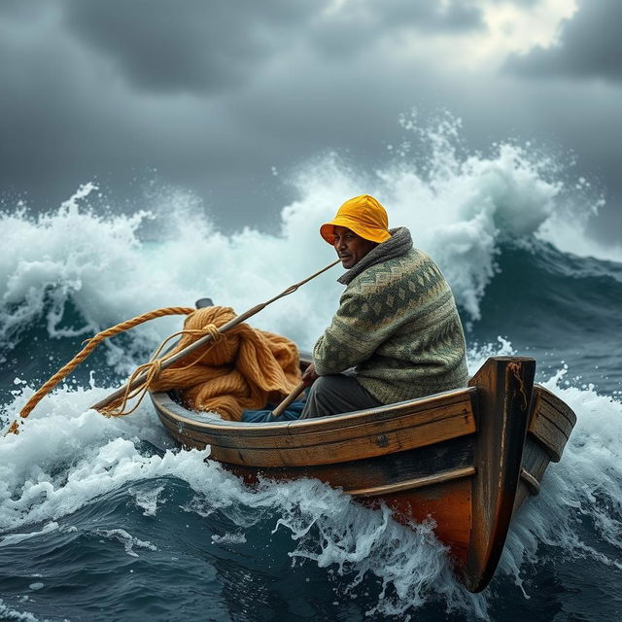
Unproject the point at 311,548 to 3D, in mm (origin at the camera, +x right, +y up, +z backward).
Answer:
(2, -1221, -3805)

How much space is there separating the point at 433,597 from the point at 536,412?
3.24 ft

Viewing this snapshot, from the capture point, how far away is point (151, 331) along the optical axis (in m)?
9.61

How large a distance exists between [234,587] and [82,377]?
5227mm

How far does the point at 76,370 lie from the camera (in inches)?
328

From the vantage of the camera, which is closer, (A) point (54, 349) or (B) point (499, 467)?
(B) point (499, 467)

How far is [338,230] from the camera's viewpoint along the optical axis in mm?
3871

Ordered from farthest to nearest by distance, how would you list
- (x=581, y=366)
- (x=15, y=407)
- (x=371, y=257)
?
(x=581, y=366)
(x=15, y=407)
(x=371, y=257)

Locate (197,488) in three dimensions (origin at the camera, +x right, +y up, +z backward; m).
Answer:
(-0.67, -1.05, -4.38)

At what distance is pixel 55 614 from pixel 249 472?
143cm

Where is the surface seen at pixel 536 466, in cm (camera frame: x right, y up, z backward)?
(113, -78, -371)

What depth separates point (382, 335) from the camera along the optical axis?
3.63 metres

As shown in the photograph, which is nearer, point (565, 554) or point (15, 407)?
point (565, 554)

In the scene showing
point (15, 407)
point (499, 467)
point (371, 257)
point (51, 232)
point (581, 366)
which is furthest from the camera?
point (51, 232)

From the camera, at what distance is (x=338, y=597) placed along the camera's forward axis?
11.3ft

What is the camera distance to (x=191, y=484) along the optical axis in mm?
4398

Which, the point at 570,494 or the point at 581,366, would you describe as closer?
the point at 570,494

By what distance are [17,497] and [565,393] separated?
381 centimetres

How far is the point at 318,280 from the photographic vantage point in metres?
11.2

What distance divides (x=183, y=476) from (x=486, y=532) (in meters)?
1.93

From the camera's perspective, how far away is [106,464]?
4719mm

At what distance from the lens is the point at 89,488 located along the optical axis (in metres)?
4.42

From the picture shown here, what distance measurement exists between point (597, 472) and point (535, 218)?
7.83m
